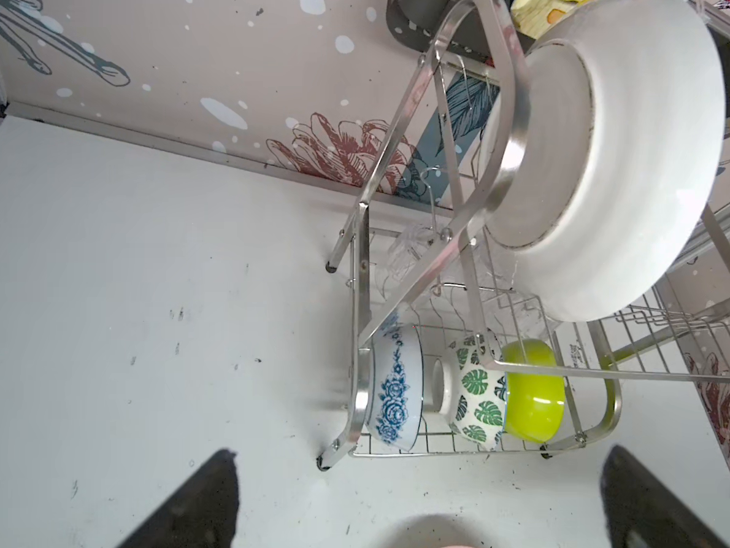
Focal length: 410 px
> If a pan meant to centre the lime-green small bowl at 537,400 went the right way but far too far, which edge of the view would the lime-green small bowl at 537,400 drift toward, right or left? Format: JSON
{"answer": "left"}
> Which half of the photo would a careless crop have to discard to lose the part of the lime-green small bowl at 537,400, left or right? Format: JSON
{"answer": "right"}
